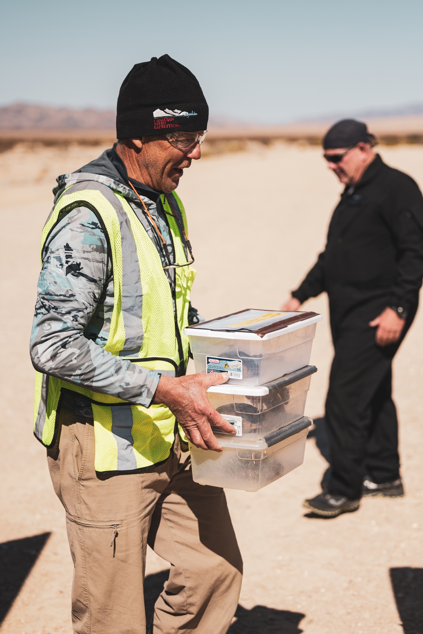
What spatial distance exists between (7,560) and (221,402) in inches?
95.6

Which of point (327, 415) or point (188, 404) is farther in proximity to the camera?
point (327, 415)

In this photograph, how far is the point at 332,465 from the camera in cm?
433

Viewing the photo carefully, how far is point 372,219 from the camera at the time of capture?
13.8 ft

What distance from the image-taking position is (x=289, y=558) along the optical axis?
387 cm

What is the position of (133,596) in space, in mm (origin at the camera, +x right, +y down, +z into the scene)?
(-246, 875, 2125)

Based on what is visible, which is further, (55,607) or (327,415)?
(327,415)

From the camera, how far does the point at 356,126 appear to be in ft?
14.3

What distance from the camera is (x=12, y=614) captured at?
11.0 ft

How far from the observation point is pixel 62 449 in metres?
2.13

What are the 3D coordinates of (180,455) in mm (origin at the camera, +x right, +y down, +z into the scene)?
(-107, 475, 2324)

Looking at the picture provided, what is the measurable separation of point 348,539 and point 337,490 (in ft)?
1.17

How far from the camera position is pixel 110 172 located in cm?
210

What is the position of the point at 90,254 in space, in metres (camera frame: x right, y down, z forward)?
(-0.33, -0.17, 1.86)

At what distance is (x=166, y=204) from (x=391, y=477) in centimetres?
303

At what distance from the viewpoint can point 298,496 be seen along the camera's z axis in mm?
4676

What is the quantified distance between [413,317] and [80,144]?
6054cm

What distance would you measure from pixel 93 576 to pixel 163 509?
355 millimetres

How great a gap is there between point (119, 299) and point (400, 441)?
423cm

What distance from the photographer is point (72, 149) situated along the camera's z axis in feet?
169

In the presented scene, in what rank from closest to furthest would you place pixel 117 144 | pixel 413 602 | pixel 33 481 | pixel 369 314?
pixel 117 144 → pixel 413 602 → pixel 369 314 → pixel 33 481

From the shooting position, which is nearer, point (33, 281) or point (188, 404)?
point (188, 404)

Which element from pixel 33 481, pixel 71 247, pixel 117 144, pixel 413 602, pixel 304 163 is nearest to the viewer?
pixel 71 247
